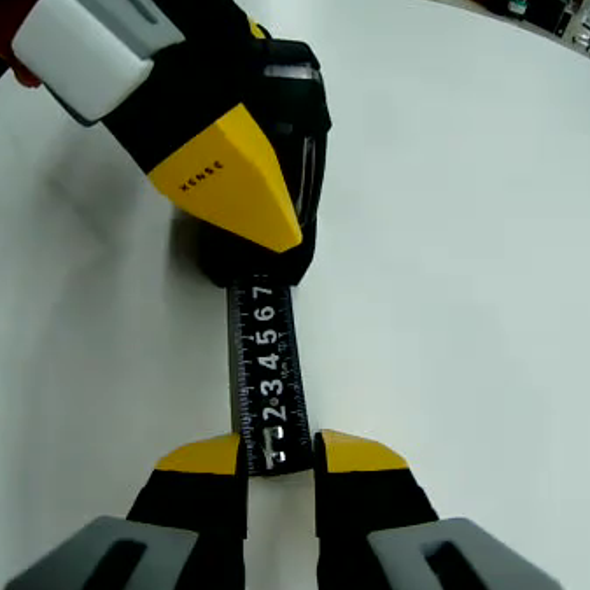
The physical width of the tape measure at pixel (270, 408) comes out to 2.4 cm.
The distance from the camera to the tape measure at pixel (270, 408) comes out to 11.8 cm.
